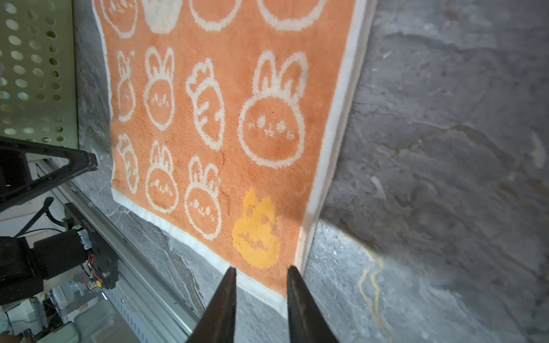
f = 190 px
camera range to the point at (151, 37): 16.3 centimetres
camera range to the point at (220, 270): 17.8 centimetres
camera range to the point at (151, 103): 17.8 centimetres
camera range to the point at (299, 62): 10.7 centimetres
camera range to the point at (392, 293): 10.8 centimetres
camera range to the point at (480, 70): 7.8 centimetres
